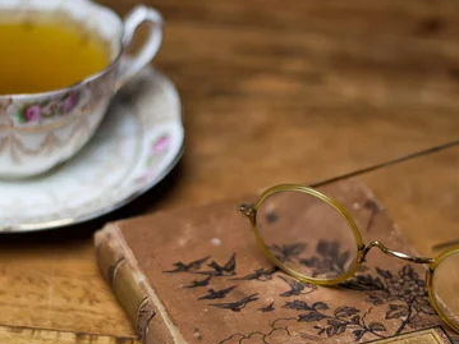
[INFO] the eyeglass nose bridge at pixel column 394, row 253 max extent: 25mm
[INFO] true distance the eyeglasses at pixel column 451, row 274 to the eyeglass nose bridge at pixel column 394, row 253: 24mm
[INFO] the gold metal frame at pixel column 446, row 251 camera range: 507mm
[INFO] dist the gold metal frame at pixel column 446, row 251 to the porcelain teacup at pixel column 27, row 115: 168mm
